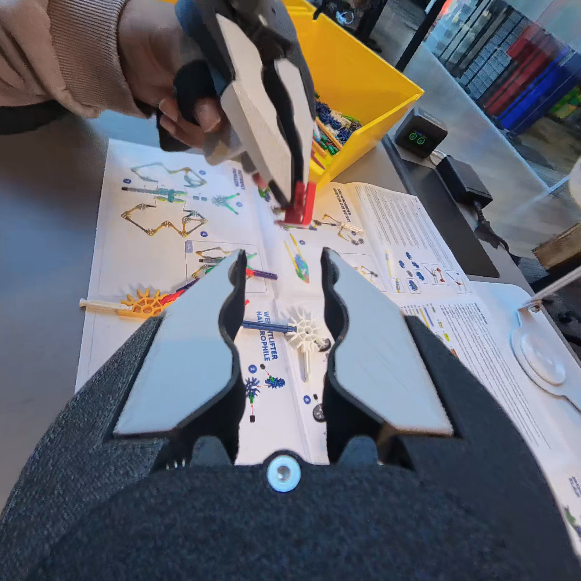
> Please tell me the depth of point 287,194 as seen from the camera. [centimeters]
15.7
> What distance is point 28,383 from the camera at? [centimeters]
17.4
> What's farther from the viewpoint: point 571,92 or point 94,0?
point 571,92
